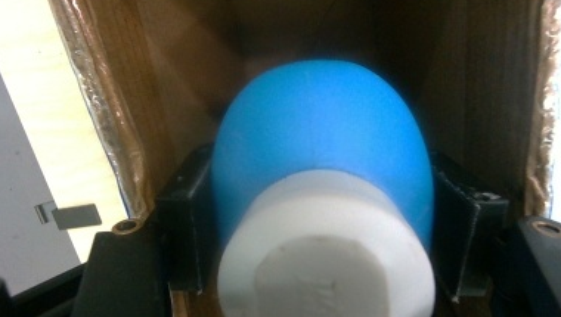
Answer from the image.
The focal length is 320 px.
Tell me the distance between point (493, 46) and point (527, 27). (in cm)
1.4
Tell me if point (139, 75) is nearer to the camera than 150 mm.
Yes.
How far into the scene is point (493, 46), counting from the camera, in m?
0.082
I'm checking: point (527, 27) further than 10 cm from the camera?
No.
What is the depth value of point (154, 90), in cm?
9.4
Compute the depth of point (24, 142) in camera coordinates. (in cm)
99.4
